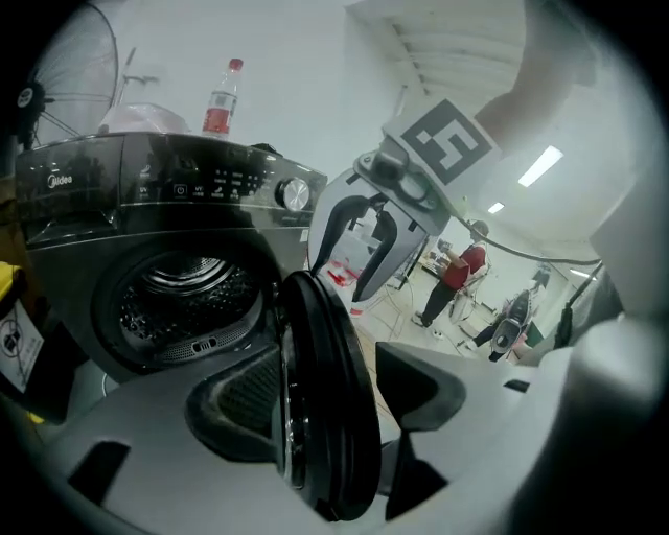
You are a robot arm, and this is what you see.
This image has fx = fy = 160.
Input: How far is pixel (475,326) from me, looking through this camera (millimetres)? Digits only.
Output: 2141
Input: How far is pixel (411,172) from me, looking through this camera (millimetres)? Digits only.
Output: 100
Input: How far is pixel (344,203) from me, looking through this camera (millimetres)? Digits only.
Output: 138
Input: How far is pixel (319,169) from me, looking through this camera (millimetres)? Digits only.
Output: 1180
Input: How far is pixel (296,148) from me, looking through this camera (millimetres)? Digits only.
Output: 943
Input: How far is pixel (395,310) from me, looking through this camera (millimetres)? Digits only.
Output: 2205
